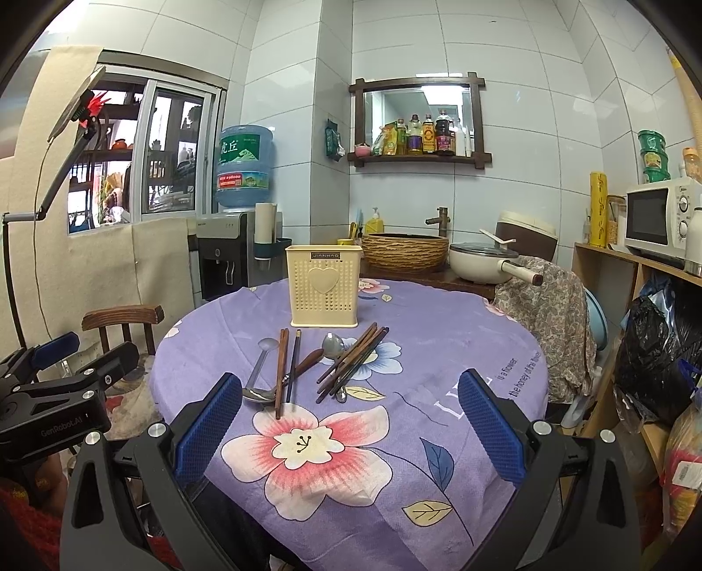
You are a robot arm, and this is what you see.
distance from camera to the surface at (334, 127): 1.18 metres
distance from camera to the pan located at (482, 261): 0.85 metres
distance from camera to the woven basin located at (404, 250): 1.01 metres
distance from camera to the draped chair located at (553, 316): 0.77 metres
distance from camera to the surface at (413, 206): 1.35 metres
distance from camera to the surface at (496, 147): 1.08 metres
